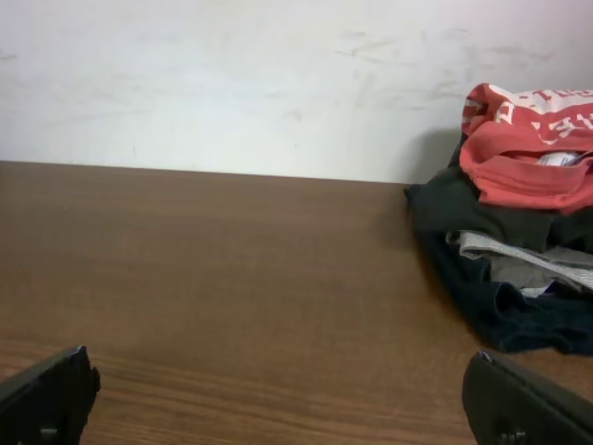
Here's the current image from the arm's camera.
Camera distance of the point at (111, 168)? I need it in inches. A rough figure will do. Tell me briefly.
The z-distance from the camera to the point at (111, 168) is 26 in.
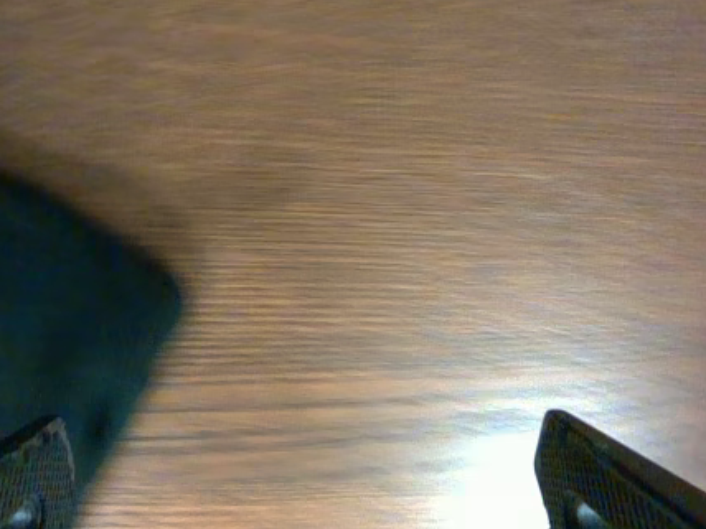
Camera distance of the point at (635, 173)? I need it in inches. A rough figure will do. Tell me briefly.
The z-distance from the camera to the point at (635, 173) is 7 in.
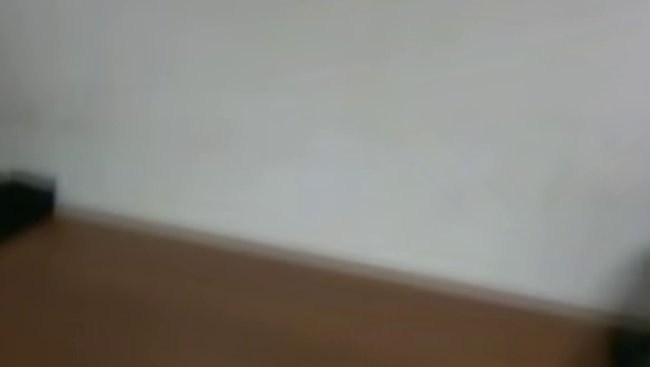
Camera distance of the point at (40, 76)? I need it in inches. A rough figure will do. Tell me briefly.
The z-distance from the camera to the point at (40, 76) is 29 in.
